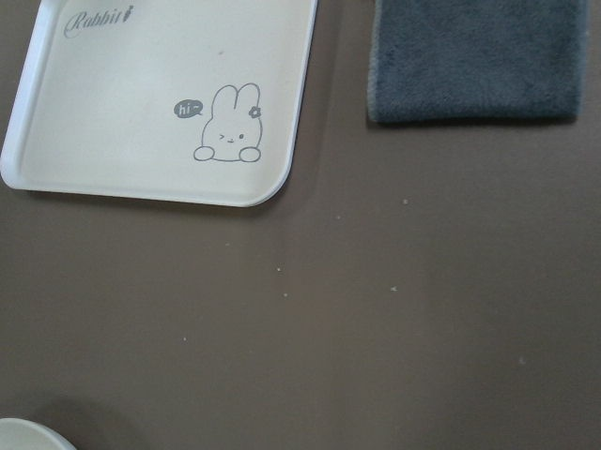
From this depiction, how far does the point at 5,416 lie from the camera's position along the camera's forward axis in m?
0.370

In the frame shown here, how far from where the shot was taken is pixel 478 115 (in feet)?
0.858

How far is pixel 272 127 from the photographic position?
0.321m

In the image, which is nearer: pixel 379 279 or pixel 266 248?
pixel 379 279

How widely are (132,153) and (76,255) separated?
0.331ft

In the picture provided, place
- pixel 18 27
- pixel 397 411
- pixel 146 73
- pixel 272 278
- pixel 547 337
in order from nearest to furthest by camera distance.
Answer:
pixel 547 337 < pixel 397 411 < pixel 272 278 < pixel 146 73 < pixel 18 27

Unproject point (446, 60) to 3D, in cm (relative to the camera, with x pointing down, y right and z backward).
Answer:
(-10.3, 9.1, -27.2)

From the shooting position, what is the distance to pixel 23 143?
1.402 feet

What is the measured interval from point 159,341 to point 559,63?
12.62 inches

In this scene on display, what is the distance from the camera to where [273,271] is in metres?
0.301

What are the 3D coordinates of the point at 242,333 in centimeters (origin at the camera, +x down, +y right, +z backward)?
(7.6, -4.1, -30.1)

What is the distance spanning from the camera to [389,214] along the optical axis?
278 millimetres

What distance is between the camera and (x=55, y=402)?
0.352 meters

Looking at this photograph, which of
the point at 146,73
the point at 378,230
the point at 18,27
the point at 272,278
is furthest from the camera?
the point at 18,27

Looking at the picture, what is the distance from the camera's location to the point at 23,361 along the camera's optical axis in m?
0.374

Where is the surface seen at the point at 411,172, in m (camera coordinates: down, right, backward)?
(-0.033, 0.070, -0.278)

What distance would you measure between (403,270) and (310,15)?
0.200 meters

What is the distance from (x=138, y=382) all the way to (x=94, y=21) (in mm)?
342

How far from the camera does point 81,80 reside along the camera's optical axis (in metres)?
0.414

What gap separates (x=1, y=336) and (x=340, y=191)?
336mm

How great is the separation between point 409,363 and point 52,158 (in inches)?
14.35

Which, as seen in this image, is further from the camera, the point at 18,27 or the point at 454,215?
the point at 18,27
